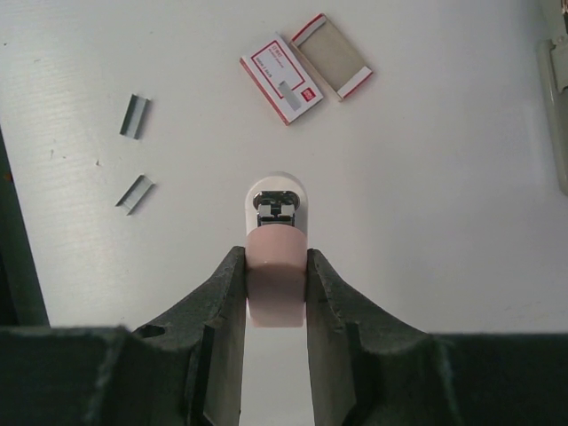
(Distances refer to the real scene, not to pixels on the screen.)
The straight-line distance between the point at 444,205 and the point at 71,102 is 13.3 in.
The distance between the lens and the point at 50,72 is 12.2 in.
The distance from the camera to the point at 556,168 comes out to 14.4 in.
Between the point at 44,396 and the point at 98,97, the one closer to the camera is the point at 44,396.
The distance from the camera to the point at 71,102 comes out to 12.3 in.
